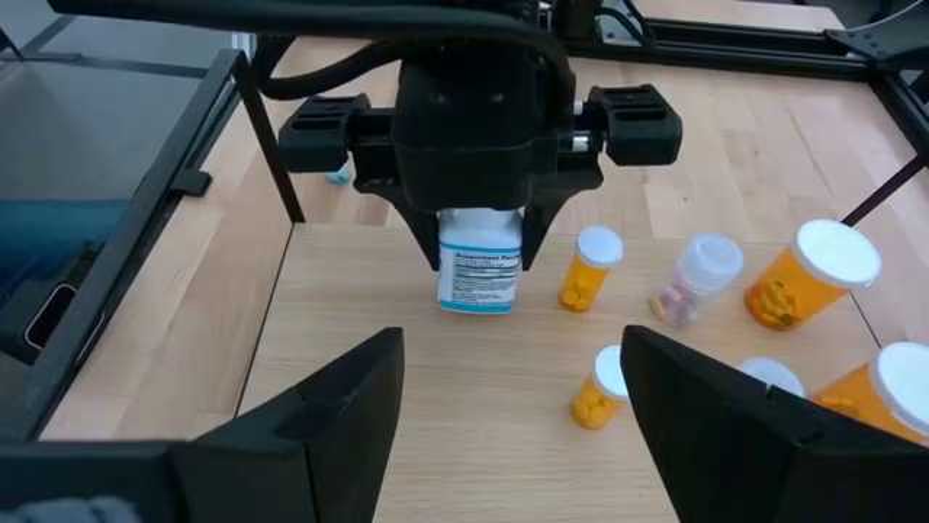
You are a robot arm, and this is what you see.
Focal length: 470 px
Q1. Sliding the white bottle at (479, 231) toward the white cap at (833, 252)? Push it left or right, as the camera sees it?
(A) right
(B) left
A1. (A) right

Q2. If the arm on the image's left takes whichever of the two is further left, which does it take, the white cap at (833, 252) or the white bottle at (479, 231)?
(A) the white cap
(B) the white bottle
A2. (B) the white bottle

